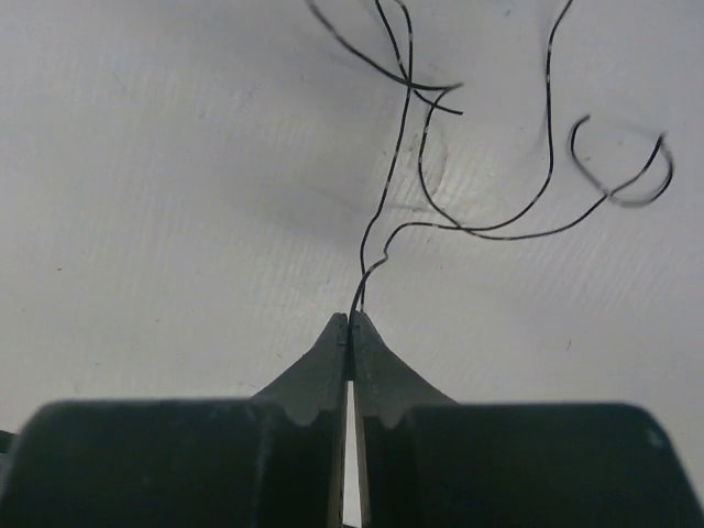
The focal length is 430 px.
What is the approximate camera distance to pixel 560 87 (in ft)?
0.64

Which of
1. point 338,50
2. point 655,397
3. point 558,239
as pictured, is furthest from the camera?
point 655,397

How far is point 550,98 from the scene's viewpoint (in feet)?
0.64

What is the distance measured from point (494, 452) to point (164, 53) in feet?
0.69

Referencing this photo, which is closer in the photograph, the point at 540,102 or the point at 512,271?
the point at 540,102

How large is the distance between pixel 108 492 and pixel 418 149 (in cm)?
19.3

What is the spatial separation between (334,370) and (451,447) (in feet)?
0.21

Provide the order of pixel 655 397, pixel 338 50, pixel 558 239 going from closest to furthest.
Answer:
1. pixel 338 50
2. pixel 558 239
3. pixel 655 397

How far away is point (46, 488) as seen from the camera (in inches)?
1.17

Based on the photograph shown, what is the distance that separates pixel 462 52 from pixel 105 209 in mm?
183

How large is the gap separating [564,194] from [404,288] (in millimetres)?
92

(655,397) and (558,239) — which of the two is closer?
(558,239)

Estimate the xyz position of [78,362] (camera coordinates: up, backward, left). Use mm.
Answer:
(-51, -234, 151)

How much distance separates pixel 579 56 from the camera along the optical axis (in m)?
0.19

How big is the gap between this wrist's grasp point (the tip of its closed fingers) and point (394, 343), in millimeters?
91

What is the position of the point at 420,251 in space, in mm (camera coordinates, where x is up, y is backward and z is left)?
(10, -218, -34)

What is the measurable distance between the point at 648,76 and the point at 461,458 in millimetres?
230

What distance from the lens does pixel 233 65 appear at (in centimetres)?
18.8

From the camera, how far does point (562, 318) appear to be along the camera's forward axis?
232 millimetres

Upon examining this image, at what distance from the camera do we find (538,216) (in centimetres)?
21.3

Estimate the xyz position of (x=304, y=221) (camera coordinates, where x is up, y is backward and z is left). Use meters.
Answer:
(0.024, -0.211, 0.024)

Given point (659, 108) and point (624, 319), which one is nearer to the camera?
point (659, 108)

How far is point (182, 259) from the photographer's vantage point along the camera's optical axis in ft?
0.71

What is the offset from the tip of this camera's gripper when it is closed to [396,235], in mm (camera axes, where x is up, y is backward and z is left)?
(35, -65, -23)

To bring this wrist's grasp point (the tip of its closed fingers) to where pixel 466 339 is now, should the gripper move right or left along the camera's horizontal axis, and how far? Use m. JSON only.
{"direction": "right", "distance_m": 0.063}

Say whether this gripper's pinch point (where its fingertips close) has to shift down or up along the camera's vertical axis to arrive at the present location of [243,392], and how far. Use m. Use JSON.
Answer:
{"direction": "down", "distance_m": 0.052}

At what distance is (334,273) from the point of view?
220 mm
